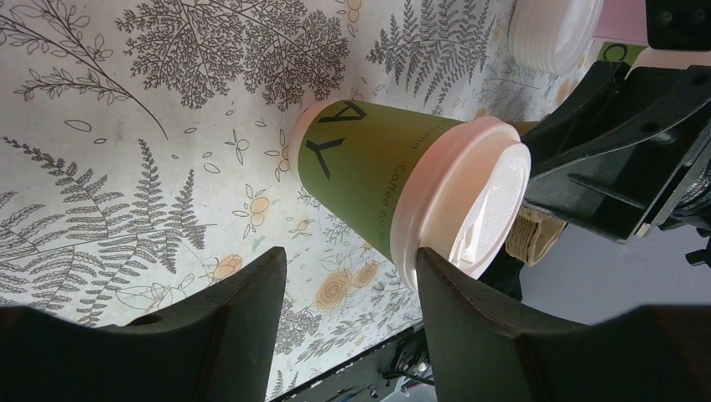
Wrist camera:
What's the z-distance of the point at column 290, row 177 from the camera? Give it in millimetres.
230

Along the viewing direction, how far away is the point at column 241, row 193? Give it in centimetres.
20.9

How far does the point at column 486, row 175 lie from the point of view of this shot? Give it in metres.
0.138

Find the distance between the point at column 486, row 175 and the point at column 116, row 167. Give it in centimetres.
15.7

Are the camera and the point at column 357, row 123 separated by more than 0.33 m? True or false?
False.

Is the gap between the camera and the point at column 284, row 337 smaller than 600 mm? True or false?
True.

